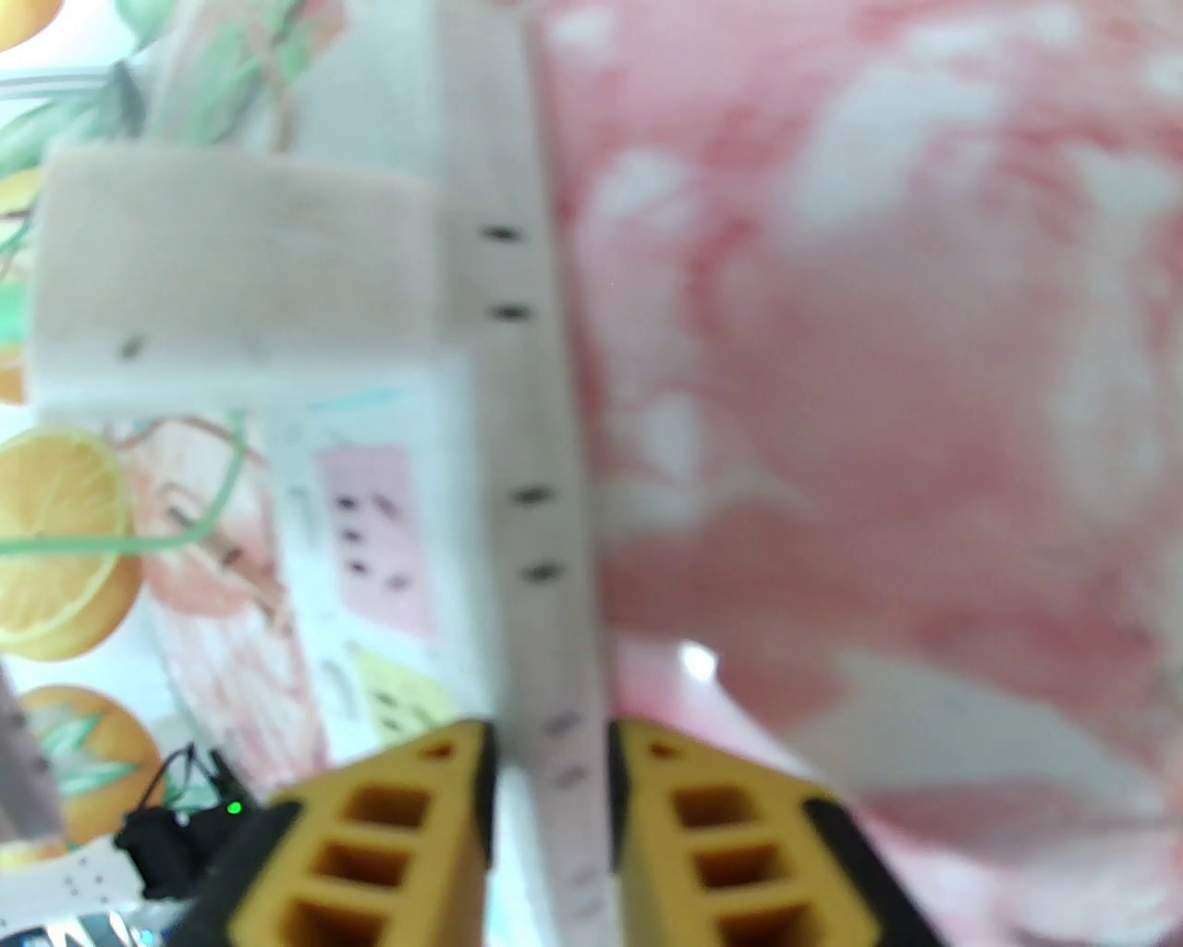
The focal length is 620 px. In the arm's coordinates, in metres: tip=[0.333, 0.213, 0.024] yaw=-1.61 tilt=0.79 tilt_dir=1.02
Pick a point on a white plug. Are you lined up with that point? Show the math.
White plug: at (199, 277)
Where the gripper would land if lowered vertically: (652, 699)
Offset right in the image ≈ -0.017 m
Offset up in the image ≈ 0.071 m
Image right, in the arm's axes = (cos(yaw), sin(yaw)) = (cos(-1.61), sin(-1.61)) = (-0.039, -0.999)
Image up, in the arm's axes = (-sin(yaw), cos(yaw)) = (0.999, -0.039)
Move = offset right × image right + offset up × image up = -0.017 × (-0.039, -0.999) + 0.071 × (0.999, -0.039) = (0.072, 0.014) m
Target = tip + move = (0.333, 0.213) + (0.072, 0.014) = (0.405, 0.227) m
Length of the move = √(0.072² + 0.014²) = 0.073 m
Lined up (within 0.02 m)? 0.073 ≥ 0.02, so no
